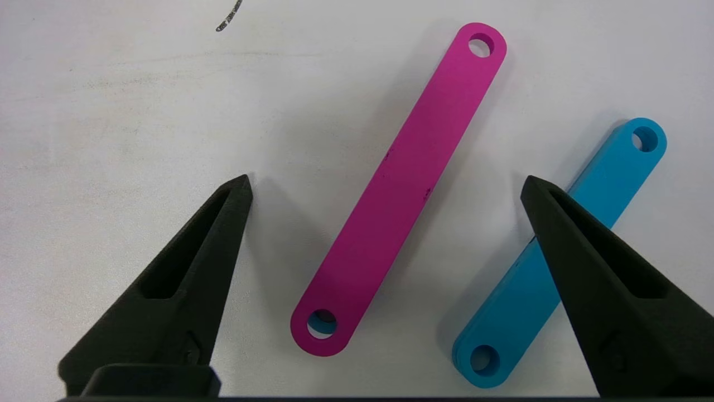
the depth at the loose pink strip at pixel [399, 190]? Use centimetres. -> 12.1 centimetres
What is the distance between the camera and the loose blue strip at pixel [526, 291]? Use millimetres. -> 122 millimetres
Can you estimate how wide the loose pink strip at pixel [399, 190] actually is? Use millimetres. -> 20 millimetres
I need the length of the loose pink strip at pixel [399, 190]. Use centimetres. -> 13.1 centimetres
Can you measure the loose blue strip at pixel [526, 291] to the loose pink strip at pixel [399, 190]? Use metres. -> 0.055 metres
